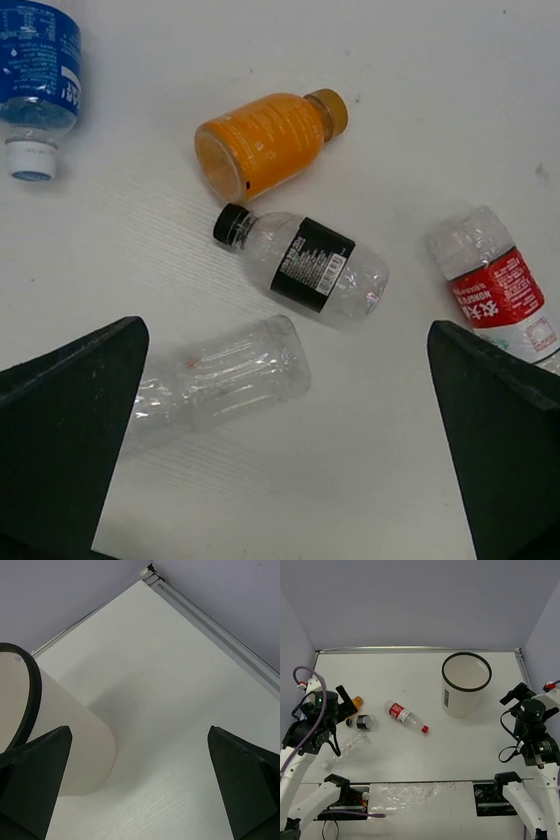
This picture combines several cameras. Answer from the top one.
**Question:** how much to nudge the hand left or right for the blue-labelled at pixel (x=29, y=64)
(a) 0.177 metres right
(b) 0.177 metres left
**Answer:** (b) 0.177 metres left

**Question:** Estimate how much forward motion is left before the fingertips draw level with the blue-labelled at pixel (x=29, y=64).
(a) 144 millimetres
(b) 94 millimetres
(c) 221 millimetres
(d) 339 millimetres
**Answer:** (c) 221 millimetres

